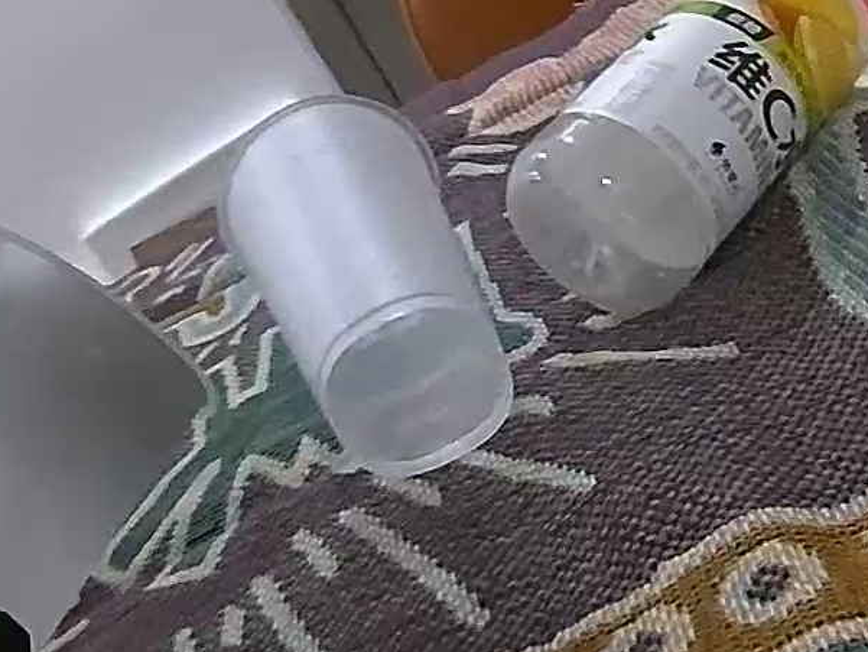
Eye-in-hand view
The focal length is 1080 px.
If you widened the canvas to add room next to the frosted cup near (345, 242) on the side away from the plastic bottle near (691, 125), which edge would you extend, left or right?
Left.

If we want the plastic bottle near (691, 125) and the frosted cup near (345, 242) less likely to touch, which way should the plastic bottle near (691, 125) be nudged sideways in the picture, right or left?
Right.

